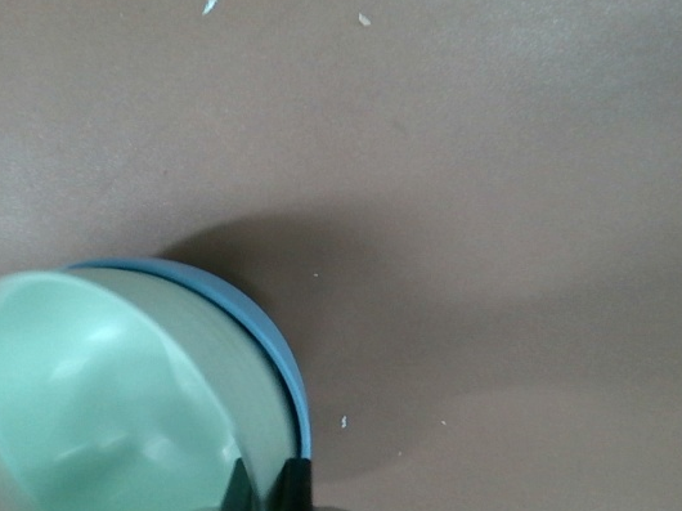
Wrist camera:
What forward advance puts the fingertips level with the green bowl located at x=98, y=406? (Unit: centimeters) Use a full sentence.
Counting only the direction the gripper points, the green bowl located at x=98, y=406 is ahead of the jaw tips by 3.9 cm.
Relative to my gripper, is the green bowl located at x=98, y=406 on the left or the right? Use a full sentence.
Compared with the jaws, the green bowl located at x=98, y=406 is off to the left.
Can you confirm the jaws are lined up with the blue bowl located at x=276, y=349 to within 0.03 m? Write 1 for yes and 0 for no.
0
